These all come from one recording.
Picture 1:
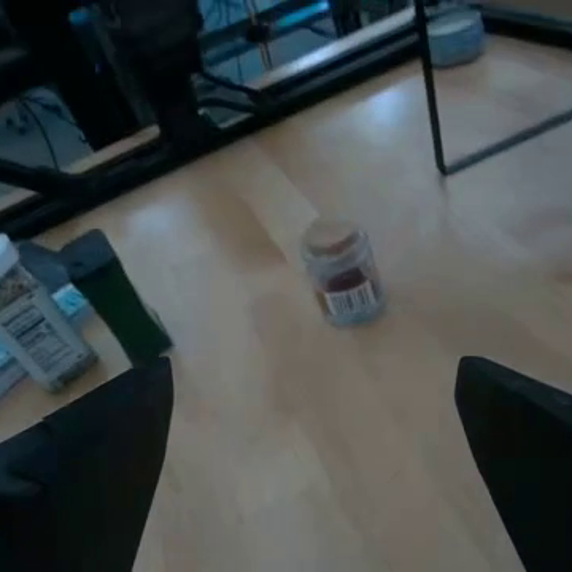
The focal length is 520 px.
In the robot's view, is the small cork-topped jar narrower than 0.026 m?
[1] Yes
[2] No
[2] No
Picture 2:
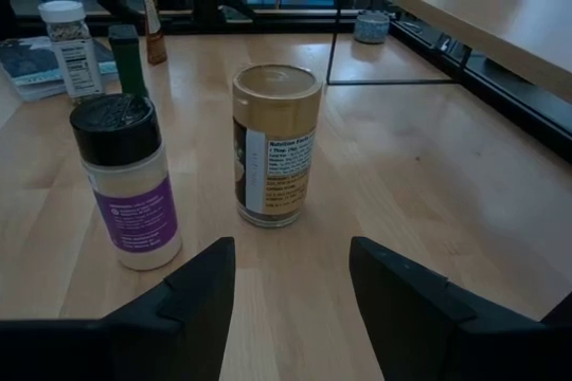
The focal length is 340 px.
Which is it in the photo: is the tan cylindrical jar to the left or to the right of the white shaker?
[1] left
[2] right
[2] right
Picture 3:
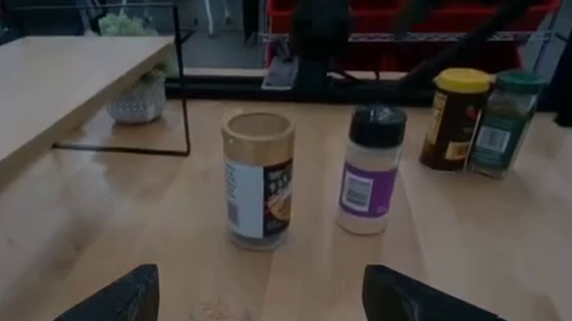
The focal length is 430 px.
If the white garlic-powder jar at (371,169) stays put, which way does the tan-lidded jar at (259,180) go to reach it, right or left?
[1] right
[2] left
[1] right
